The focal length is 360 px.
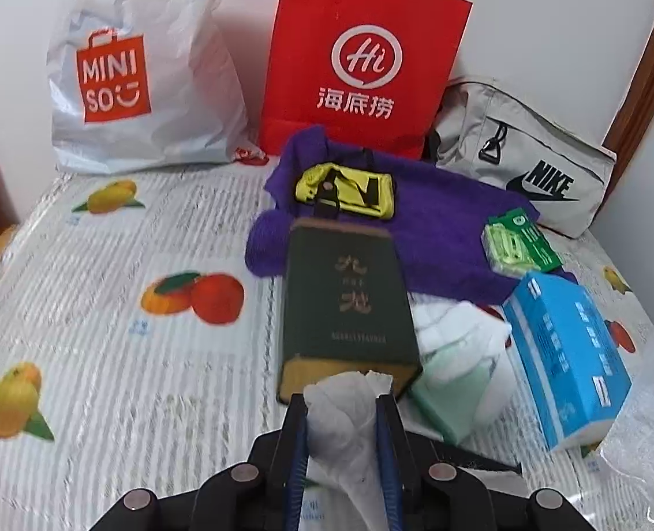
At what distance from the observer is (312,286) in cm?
21.2

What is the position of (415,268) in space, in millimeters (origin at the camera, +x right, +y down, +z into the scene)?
(76, 2, 300)

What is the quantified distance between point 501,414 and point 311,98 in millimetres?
405

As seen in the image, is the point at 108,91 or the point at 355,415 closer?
the point at 355,415

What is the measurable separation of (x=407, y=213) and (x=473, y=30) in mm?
364

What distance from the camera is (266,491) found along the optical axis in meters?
0.069

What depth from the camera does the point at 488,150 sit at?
45.5 centimetres

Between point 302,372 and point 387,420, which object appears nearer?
point 387,420

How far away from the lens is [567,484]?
0.635 feet

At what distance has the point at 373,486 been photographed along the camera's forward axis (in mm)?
105

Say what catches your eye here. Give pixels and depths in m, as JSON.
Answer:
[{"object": "crumpled white tissue", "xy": [344, 422], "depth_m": 0.117}, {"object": "dark green box", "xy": [344, 313], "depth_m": 0.201}, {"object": "Miniso bag", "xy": [134, 53], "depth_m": 0.259}, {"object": "purple sweater", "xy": [440, 226], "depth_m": 0.405}, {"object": "red paper bag", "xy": [365, 59], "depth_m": 0.381}, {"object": "grey Nike bag", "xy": [526, 169], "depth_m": 0.448}]

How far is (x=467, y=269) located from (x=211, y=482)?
0.284 m

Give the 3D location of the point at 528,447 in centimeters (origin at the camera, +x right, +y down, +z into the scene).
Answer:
(15.9, 13.8, 21.8)

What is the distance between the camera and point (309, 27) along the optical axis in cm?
34.9

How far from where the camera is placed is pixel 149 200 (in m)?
0.344

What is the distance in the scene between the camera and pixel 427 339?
25.2cm

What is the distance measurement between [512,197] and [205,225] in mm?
412

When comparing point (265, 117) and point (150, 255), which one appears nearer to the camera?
point (150, 255)
